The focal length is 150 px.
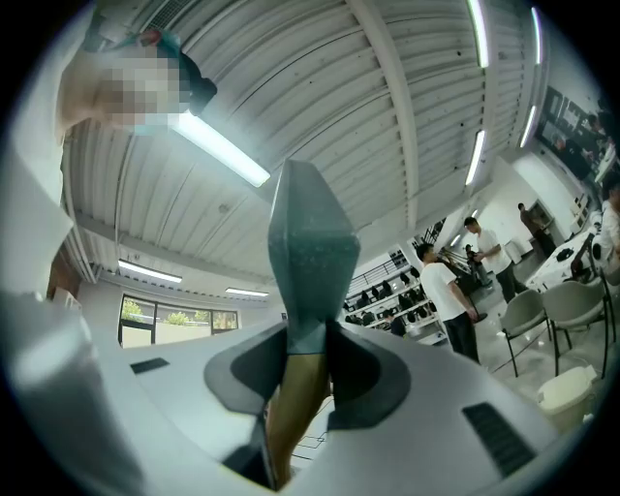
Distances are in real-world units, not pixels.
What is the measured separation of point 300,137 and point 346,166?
0.713 meters

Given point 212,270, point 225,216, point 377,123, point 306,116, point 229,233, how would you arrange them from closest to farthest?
1. point 306,116
2. point 377,123
3. point 225,216
4. point 229,233
5. point 212,270

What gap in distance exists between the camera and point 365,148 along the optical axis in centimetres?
157.6

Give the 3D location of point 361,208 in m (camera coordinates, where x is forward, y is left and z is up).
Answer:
(2.521, -0.905, 0.702)

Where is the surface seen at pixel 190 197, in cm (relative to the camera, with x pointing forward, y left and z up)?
(142.7, 148.2, 61.5)

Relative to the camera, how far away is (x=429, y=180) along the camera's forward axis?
2.255m

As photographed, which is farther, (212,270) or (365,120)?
(212,270)

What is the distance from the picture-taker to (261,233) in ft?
7.633

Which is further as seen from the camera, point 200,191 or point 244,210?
point 244,210

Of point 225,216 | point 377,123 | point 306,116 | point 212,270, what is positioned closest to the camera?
point 306,116

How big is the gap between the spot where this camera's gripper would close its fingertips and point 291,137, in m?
1.694

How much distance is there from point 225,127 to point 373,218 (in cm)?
282.7

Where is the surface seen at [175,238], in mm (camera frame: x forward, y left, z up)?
(1811, 2148, 137)

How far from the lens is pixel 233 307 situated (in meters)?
4.141

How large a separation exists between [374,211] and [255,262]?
2630 mm

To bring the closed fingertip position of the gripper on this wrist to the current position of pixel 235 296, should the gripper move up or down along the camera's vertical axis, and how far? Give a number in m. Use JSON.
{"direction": "down", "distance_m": 1.474}

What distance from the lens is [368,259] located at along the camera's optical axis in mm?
3992

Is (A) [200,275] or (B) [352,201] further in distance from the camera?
(A) [200,275]

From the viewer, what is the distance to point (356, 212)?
2.567 m

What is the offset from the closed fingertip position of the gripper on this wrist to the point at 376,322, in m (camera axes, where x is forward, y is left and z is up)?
(2.829, -1.464, -1.637)

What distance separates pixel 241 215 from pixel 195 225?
2.374ft

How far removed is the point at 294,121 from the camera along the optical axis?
3.821 feet

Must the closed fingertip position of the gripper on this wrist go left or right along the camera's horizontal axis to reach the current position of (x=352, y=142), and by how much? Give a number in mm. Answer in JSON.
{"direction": "right", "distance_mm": 484}

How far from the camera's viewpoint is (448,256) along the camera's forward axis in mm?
5626

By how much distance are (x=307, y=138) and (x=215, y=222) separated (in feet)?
5.374

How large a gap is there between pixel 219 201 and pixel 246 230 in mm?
644

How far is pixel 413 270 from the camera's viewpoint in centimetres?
279.5
